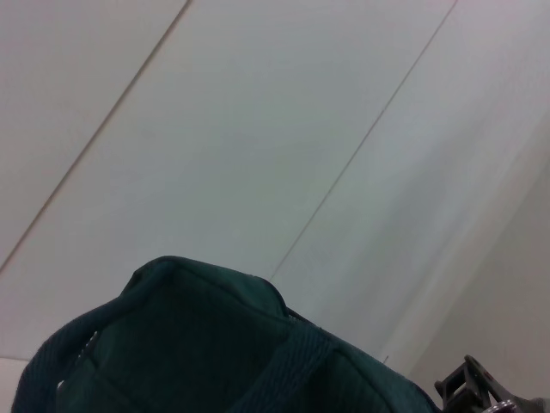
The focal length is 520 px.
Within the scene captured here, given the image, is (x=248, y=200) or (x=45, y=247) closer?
(x=45, y=247)

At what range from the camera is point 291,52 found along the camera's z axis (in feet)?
1.77

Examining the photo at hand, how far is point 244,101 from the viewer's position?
523 mm

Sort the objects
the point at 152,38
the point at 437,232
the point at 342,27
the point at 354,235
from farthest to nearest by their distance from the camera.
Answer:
the point at 437,232
the point at 354,235
the point at 342,27
the point at 152,38

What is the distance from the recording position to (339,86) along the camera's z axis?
2.065 feet

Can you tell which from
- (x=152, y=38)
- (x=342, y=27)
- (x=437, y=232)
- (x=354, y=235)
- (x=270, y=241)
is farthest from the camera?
(x=437, y=232)

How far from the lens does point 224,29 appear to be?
1.521 feet

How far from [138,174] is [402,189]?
56.6cm

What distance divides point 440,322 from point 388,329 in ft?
1.43

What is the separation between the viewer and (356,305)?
3.328 feet

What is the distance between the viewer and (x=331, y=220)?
2.549 feet

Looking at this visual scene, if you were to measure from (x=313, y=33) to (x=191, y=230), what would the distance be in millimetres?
243

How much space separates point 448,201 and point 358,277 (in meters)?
0.30

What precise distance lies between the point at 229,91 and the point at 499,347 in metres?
1.42

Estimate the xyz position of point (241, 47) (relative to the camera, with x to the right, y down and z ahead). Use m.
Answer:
(-0.025, -0.150, 0.488)

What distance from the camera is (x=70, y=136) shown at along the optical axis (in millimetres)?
403

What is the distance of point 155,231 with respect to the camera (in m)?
0.52

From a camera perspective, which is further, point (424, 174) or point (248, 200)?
point (424, 174)

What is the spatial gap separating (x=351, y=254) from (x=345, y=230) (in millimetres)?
76

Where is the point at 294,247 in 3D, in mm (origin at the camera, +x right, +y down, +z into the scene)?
(35, 54, 736)

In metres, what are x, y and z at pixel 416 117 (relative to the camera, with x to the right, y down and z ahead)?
(0.228, -0.142, 0.818)

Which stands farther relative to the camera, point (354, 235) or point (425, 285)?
point (425, 285)

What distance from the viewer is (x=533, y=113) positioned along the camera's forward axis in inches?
49.49
